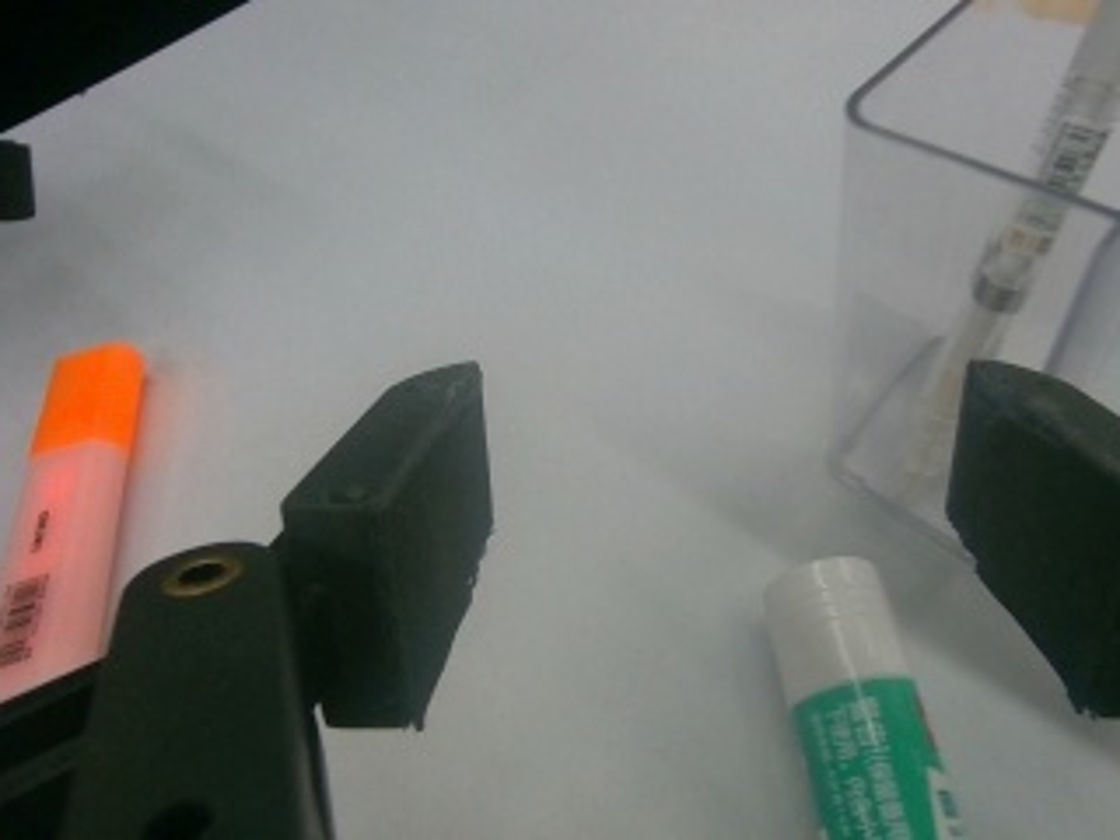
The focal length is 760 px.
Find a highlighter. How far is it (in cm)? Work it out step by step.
Location: (47, 607)
Endpoints: (15, 519), (113, 545)
Span in pixels = sqrt((113 - 15)^2 + (545 - 519)^2) = 101 px
True span: about 2.6 cm
Depth = focal length * true span / span in pixels = 760 * 2.6 / 101 = 19.6 cm
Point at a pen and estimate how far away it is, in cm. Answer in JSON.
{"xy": [1093, 78], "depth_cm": 12.8}
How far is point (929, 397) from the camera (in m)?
0.150
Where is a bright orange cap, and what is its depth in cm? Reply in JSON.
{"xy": [92, 390], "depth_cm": 22.5}
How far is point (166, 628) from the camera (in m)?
0.061
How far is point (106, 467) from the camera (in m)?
0.211
